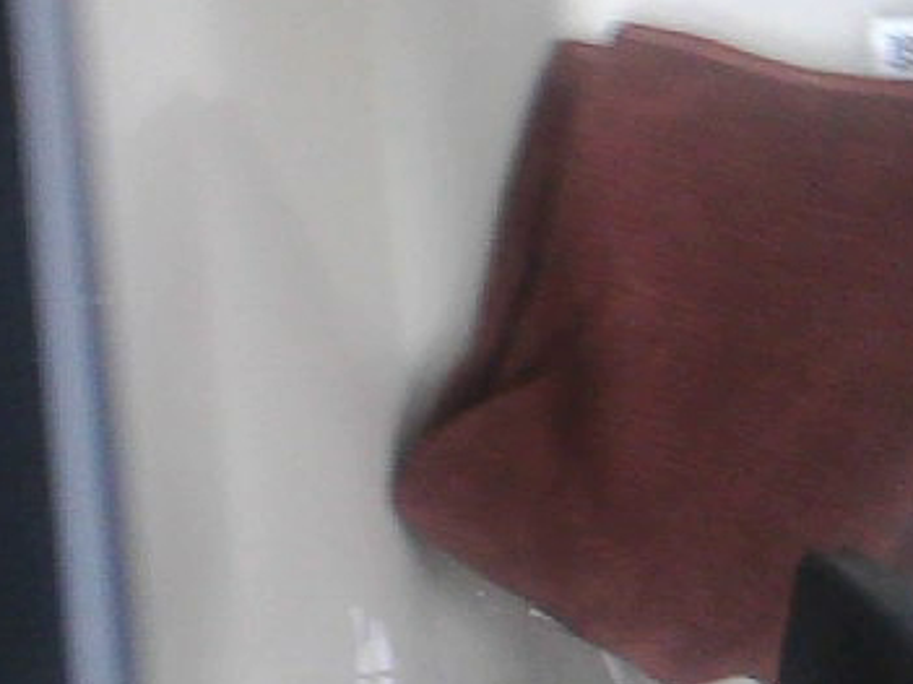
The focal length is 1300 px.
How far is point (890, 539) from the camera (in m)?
0.36
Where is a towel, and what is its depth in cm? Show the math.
Location: (799, 313)
Edges: (662, 679), (882, 81)
Apparent size = √((882 - 662)² + (679 - 81)²) = 637 px
Real size ≈ 18.5 cm
Depth = focal length × real size / apparent size = 1300 × 18.5 / 637 = 37.8 cm
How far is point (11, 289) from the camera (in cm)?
42.2
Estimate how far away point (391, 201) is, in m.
0.41
